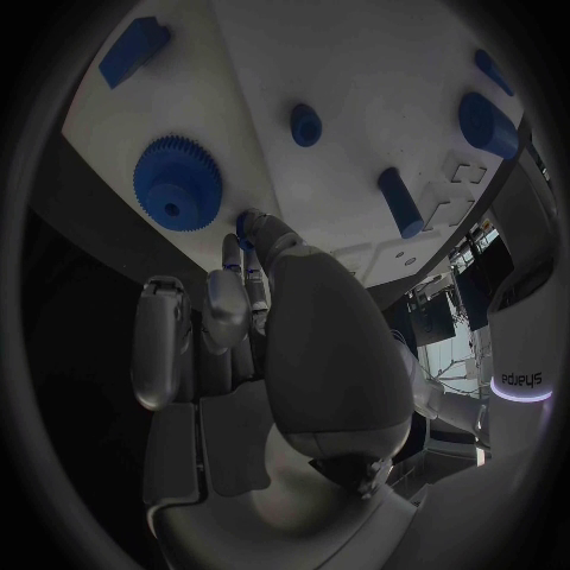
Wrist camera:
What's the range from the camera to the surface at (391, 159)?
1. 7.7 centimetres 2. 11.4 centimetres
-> 1. 7.7 centimetres
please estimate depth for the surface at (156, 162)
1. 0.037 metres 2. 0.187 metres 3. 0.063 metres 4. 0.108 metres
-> 3. 0.063 metres
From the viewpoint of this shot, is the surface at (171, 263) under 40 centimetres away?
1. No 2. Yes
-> 2. Yes
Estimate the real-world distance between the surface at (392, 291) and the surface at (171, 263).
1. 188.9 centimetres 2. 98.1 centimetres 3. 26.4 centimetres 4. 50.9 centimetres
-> 4. 50.9 centimetres
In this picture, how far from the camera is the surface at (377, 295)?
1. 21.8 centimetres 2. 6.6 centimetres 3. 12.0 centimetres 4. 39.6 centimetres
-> 4. 39.6 centimetres
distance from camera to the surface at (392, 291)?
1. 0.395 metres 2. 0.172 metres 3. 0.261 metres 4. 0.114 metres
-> 1. 0.395 metres
